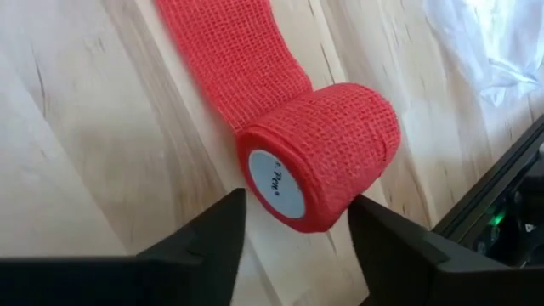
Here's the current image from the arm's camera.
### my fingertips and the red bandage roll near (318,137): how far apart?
Roughly 0.034 meters.

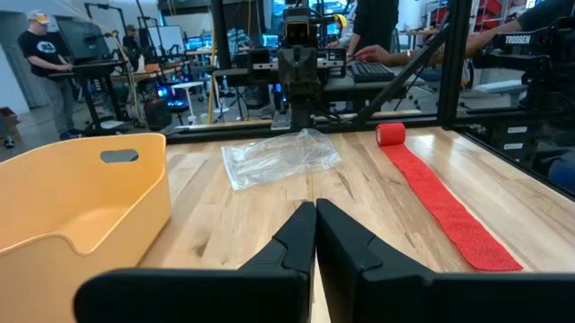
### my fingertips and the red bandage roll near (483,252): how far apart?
Roughly 0.311 meters.

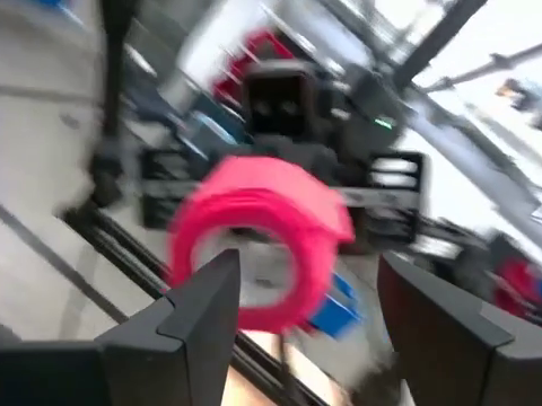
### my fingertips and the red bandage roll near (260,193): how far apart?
Roughly 0.027 meters.

